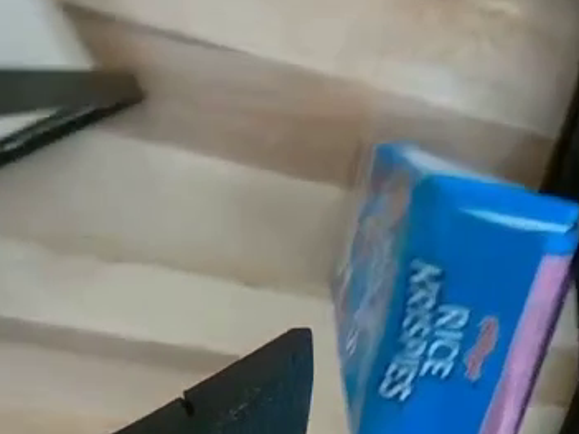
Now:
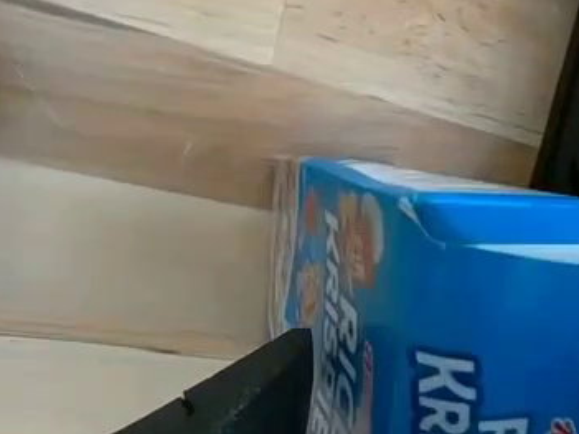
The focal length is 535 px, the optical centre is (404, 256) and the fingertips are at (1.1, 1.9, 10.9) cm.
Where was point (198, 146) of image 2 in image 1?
[298, 138]
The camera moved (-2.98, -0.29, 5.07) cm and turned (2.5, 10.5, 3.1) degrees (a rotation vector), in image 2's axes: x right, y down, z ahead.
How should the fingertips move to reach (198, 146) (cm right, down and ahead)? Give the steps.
Match in image 1: (298, 138)
Lens distortion: small
Corrected for the turn = (298, 138) rotated by (-2.5, -10.5, -3.1) degrees = (186, 165)
Shift in y = 165 - 146 = 19 px
Pixels from centre = 165 - 256 = -91 px
Depth = (focal length × move down - pixels from centre × move ahead) / shift = (535 × (-0.29) - (-91) × 5.07) / 19 = (-155.15 - (-461.37)) / 19 = 306.22 / 19 = 16.1 cm
Right of the camera = (x - centre x) × depth / focal length = (198 - 404) × 16.1 / 535 = -6.2 cm
Down from the camera = (y - centre y) × depth / focal length = (146 - 256) × 16.1 / 535 = -3.3 cm
Offset = (right, down, depth) - fingertips = (-6.2, -3.3, 16.1) - (1.1, 1.9, 10.9) = (-7.3, -5.2, 5.2) cm
Between the fingers? no
